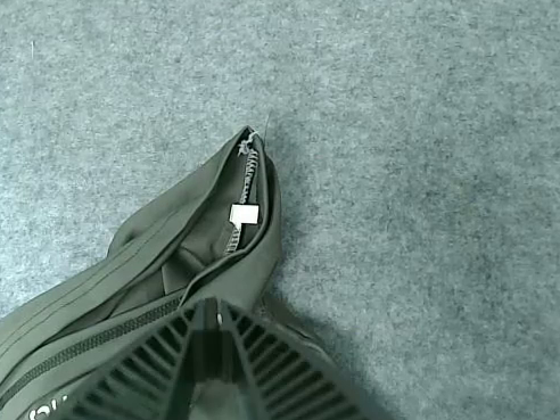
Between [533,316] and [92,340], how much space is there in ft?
0.820

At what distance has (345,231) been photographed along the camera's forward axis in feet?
1.068

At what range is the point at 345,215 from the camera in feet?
1.077

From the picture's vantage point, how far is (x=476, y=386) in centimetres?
29.7

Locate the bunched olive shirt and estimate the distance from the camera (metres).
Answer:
[159, 272], 0.304 metres

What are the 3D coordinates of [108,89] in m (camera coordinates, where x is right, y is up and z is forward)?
(-0.123, 0.087, 0.366)

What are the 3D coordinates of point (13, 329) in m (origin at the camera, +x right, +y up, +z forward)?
(-0.160, -0.072, 0.298)

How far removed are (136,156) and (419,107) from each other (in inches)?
7.56

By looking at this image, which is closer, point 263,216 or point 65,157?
point 263,216

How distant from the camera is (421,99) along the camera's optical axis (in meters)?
0.343

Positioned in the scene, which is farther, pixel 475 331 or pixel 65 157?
pixel 65 157

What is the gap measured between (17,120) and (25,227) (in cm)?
8.1

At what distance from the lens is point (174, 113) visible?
1.170 feet

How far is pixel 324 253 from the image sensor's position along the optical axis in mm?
323

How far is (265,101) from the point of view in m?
0.352

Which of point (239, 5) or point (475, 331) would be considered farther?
point (239, 5)

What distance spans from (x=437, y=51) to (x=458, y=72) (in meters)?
0.020

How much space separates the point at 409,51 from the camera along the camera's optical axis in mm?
352
